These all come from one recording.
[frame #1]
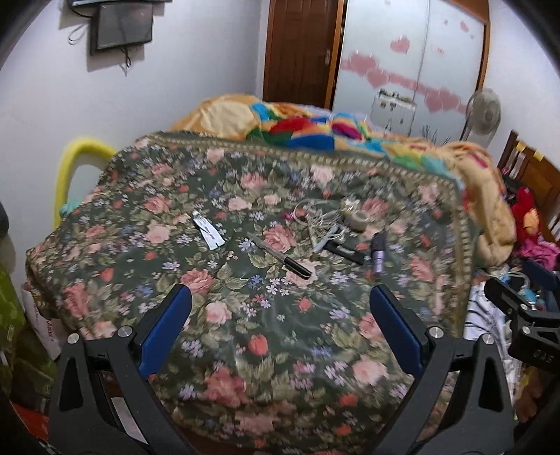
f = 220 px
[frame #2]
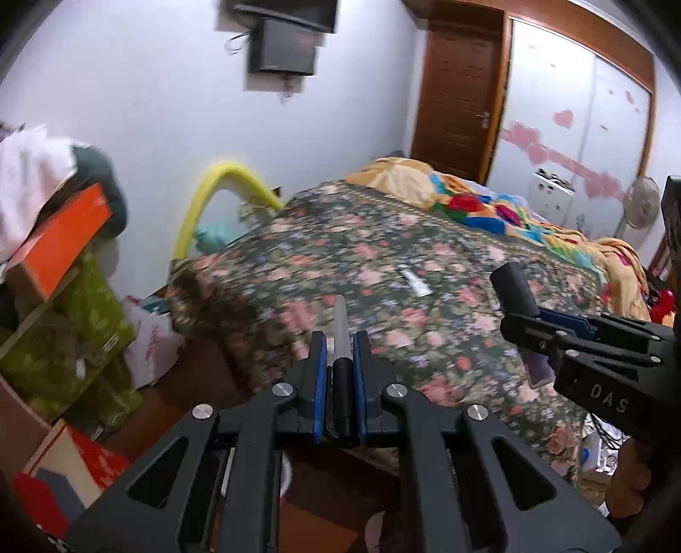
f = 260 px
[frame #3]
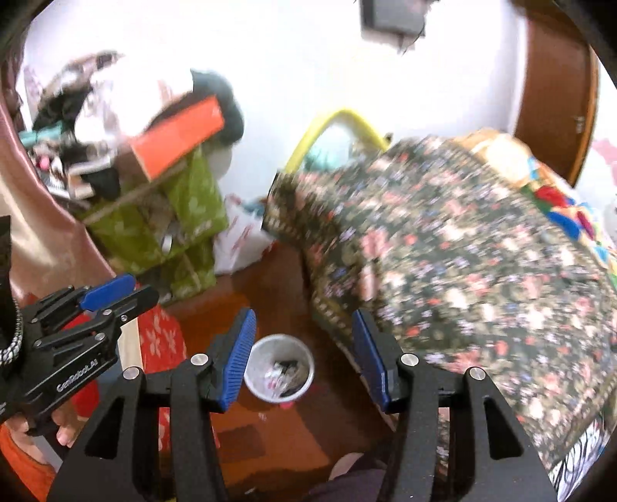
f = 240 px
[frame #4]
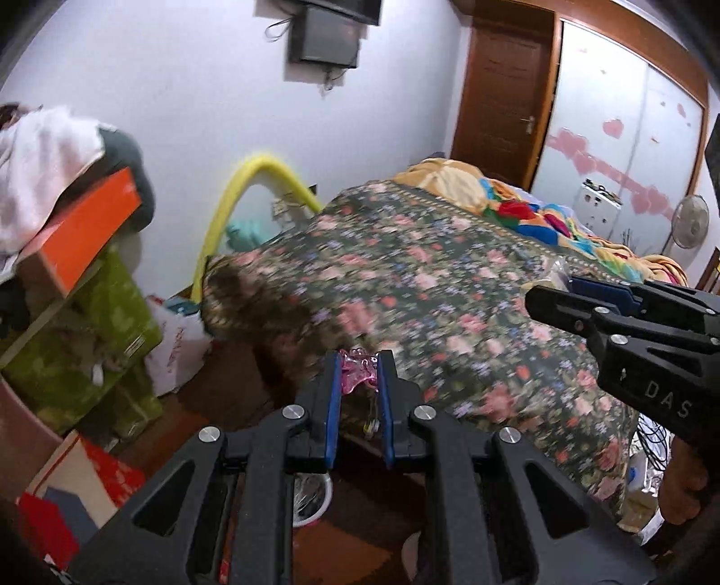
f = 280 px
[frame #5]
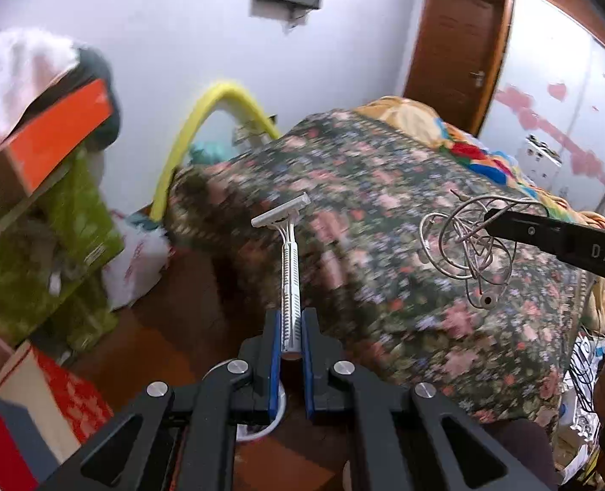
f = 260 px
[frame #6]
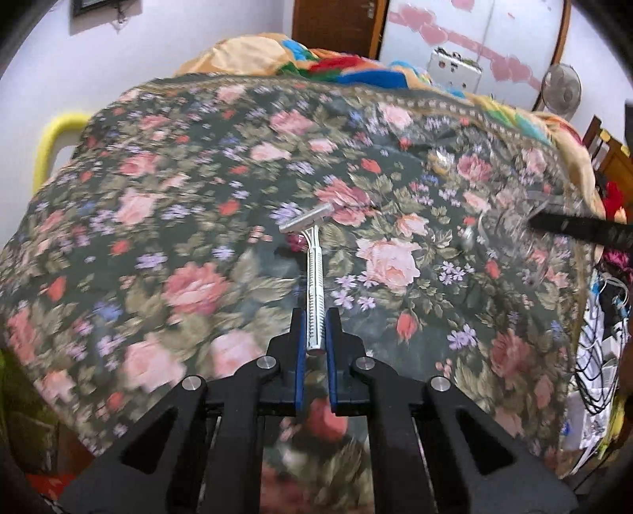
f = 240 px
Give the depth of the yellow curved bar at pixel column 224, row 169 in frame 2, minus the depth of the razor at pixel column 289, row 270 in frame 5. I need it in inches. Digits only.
33.6
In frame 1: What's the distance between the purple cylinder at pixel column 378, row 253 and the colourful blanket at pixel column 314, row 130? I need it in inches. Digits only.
15.7
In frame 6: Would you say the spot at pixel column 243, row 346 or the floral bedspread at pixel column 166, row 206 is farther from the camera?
floral bedspread at pixel column 166, row 206
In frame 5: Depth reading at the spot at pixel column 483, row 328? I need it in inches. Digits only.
12.9
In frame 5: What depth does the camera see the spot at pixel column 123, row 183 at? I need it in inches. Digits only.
32.4
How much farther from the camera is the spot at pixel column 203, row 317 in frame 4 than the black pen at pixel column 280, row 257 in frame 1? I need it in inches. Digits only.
8.1
